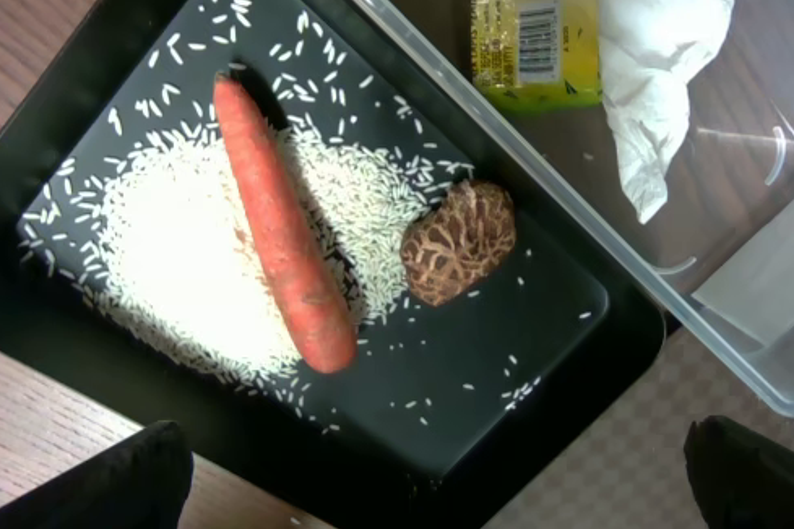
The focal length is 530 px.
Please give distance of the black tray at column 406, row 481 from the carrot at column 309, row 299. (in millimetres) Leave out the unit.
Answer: 143
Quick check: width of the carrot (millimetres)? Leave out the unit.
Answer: 23
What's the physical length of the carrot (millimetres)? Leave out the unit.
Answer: 132
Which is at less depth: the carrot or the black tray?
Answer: carrot
